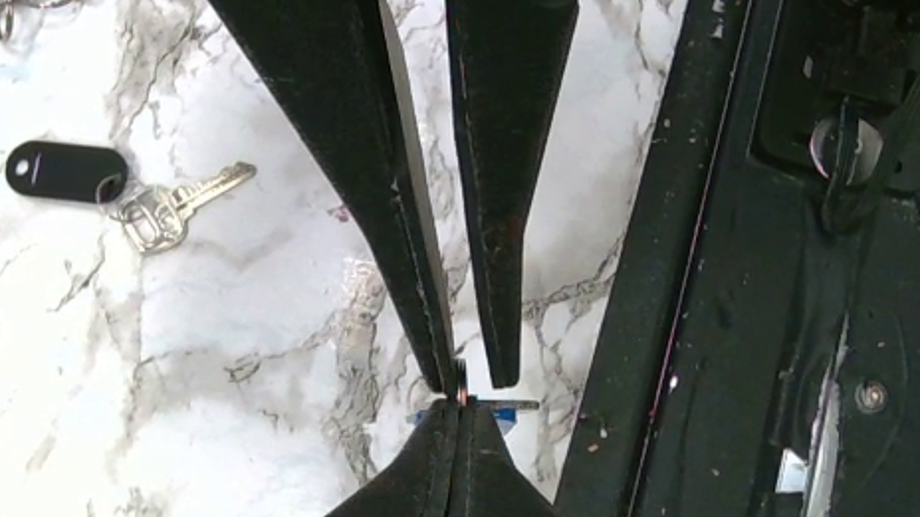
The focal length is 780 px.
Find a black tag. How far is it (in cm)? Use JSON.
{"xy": [50, 171], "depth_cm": 29.2}
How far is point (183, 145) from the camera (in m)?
0.300
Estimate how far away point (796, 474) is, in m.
0.288
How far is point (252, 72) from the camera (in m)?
0.307
